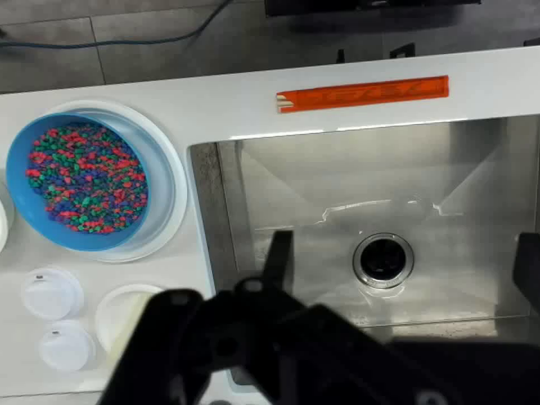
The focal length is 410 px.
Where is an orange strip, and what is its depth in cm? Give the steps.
Location: (428, 88)
Edge pixels: (277, 102), (448, 85)
Size in the image = sqrt((448 - 277)**2 + (102 - 85)**2) = 172 px
Real size ~ 21.8 cm
Distance from the camera = focal length * real size / size in the image = 410 * 21.8 / 172 = 52.0 cm
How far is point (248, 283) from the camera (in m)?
0.12
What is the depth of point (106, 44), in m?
1.40
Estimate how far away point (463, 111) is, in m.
0.54
